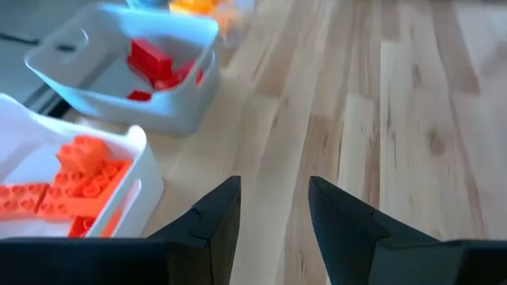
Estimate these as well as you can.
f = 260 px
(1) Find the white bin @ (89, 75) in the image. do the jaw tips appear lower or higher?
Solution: Lower
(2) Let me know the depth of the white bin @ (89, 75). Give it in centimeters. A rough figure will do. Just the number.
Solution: 36
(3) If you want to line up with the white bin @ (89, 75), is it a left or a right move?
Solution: left
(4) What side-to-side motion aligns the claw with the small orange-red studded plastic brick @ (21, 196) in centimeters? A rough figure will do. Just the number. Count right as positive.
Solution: -24
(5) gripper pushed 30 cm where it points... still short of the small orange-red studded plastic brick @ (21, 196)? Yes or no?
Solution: No
